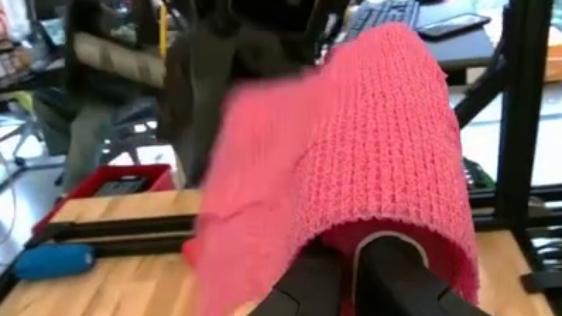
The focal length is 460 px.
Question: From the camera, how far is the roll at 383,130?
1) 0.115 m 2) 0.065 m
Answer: 1)

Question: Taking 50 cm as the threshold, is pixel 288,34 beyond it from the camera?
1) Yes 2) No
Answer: 2)

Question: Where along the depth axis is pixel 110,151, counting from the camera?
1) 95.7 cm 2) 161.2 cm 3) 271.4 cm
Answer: 3)

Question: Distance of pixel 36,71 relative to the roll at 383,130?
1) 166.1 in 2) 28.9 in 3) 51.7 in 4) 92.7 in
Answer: 4)

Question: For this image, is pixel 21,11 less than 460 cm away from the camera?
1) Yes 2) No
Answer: 1)

